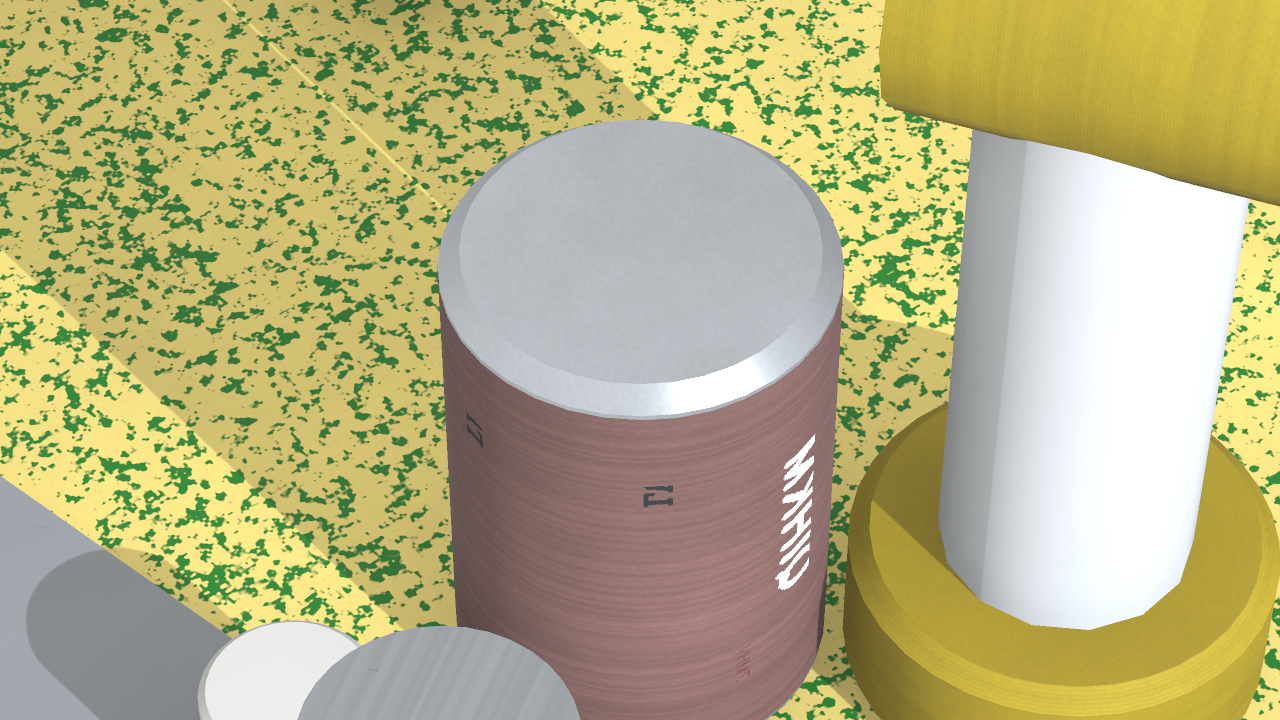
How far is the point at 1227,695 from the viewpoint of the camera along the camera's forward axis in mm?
770

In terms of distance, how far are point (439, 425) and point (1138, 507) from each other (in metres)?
0.170

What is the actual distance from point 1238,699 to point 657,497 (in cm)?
13.3

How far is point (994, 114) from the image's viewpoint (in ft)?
2.171

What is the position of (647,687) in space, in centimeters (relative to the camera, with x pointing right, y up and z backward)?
(0.1, -6.2, -76.2)

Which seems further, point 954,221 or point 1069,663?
point 954,221

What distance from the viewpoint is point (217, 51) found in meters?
0.918

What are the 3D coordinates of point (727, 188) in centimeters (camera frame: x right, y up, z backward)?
(1.6, 3.2, -73.5)

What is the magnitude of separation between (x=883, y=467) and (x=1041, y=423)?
0.239ft

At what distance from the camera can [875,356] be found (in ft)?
2.806

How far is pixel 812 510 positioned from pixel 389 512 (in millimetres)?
112

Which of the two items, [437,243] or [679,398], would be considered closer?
[679,398]

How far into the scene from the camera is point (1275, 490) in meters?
0.831

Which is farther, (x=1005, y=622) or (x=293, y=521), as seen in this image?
(x=293, y=521)

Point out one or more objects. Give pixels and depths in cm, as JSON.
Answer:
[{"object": "can", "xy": [644, 416], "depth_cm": 70.4}]

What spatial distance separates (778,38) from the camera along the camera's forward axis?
0.921 m

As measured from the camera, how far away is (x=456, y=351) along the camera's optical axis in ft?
2.369

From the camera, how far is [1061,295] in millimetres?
695
